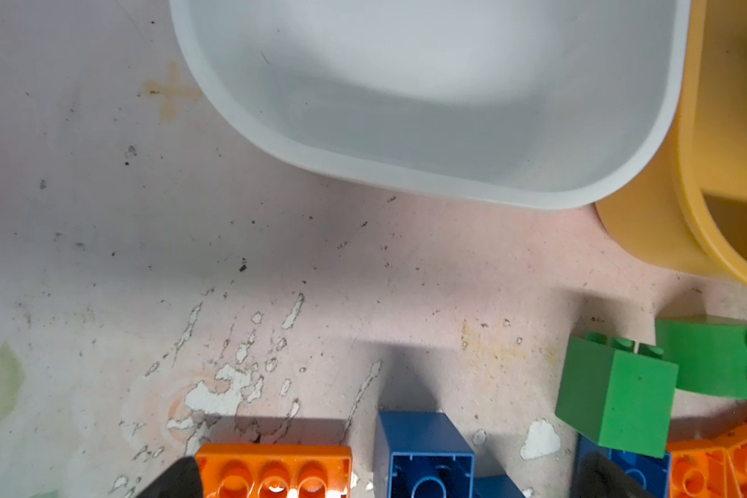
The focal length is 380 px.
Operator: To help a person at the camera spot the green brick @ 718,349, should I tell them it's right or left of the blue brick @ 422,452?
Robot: right
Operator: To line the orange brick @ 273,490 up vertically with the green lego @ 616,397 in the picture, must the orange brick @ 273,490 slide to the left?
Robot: no
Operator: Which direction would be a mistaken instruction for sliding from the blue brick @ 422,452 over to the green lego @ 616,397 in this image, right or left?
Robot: left
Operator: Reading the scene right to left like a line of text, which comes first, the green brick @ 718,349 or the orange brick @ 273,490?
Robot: the green brick
